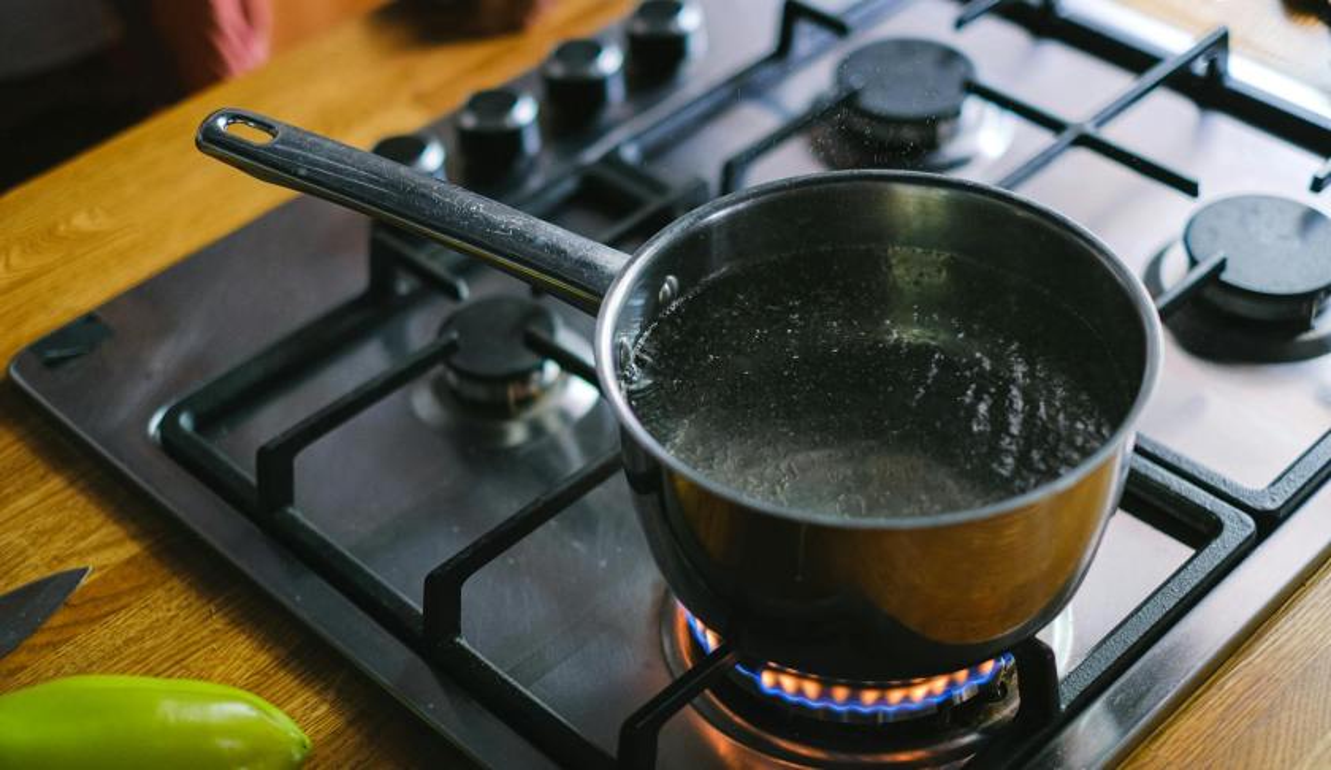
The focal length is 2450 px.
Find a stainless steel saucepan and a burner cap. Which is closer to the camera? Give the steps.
Stainless steel saucepan: pixel (775, 545), depth ≈ 69.9 cm
Burner cap: pixel (907, 81), depth ≈ 101.1 cm
Compare the depths: 69.9 < 101.1
Closer to the camera: stainless steel saucepan
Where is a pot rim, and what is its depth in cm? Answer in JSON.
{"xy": [870, 522], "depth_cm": 68.1}
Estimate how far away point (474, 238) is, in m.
0.788
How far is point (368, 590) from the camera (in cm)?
83.1
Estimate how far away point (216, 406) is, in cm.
92.2
